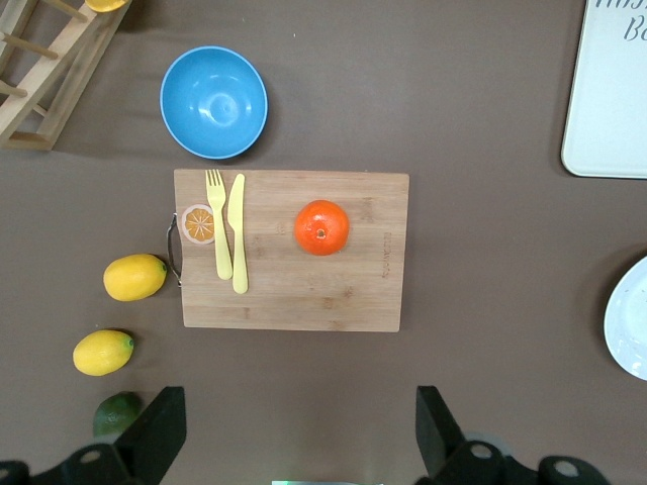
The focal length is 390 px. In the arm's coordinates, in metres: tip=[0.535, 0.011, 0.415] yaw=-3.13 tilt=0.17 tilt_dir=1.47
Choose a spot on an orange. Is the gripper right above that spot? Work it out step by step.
Orange: pixel (321, 226)
Where the gripper would land: (323, 226)
Error right in the image ~ -0.001 m
Error up in the image ~ 0.000 m
Image right, in the arm's axes = (cos(yaw), sin(yaw)) = (cos(-3.13), sin(-3.13)) = (-1.000, -0.012)
Image up, in the arm's axes = (-sin(yaw), cos(yaw)) = (0.012, -1.000)
Move = error right * image right + error up * image up = -0.001 * (-1.000, -0.012) + 0.000 * (0.012, -1.000) = (0.001, 0.000) m
Goal = tip + move = (0.535, 0.011) + (0.001, 0.000) = (0.536, 0.011) m
Distance to move = sqrt(0.001**2 + 0.000**2) = 0.001 m
Lined up (within 0.02 m)? 0.001 < 0.02, so yes
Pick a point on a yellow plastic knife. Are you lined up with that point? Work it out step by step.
Yellow plastic knife: pixel (235, 211)
Where the gripper would land: (323, 226)
Error right in the image ~ -0.126 m
Error up in the image ~ 0.013 m
Image right, in the arm's axes = (cos(yaw), sin(yaw)) = (cos(-3.13), sin(-3.13)) = (-1.000, -0.012)
Image up, in the arm's axes = (-sin(yaw), cos(yaw)) = (0.012, -1.000)
Move = error right * image right + error up * image up = -0.126 * (-1.000, -0.012) + 0.013 * (0.012, -1.000) = (0.126, -0.011) m
Goal = tip + move = (0.535, 0.011) + (0.126, -0.011) = (0.661, 0.000) m
Distance to move = sqrt(0.126**2 + (-0.011)**2) = 0.126 m
Lined up (within 0.02 m)? 0.126 >= 0.02, so no
